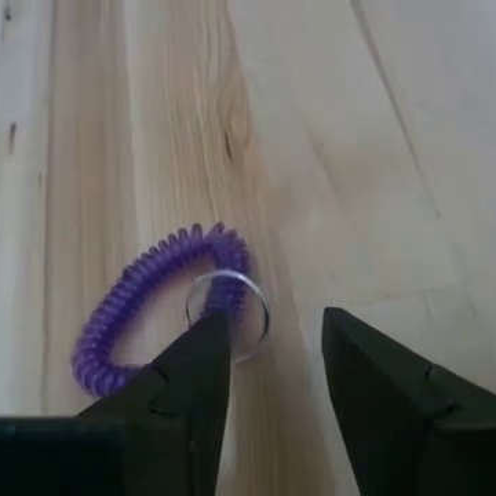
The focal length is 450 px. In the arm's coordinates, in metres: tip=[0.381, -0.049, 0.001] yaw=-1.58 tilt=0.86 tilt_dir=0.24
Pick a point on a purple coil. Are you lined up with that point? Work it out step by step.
Purple coil: pixel (102, 376)
Where the gripper would land if it went straight down: (290, 345)
Offset right in the picture ≈ -0.052 m
Offset up in the picture ≈ -0.006 m
Picture right, in the arm's axes = (cos(yaw), sin(yaw)) = (cos(-1.58), sin(-1.58)) = (-0.009, -1.000)
Picture up, in the arm's axes = (-sin(yaw), cos(yaw)) = (1.000, -0.009)
Move = offset right × picture right + offset up × picture up = -0.052 × (-0.009, -1.000) + (-0.006) × (1.000, -0.009) = (-0.006, 0.052) m
Target = tip + move = (0.381, -0.049) + (-0.006, 0.052) = (0.375, 0.003) m
Distance to move = √((-0.006)² + 0.052²) = 0.052 m
Lined up (within 0.02 m)? 0.052 ≥ 0.02, so no
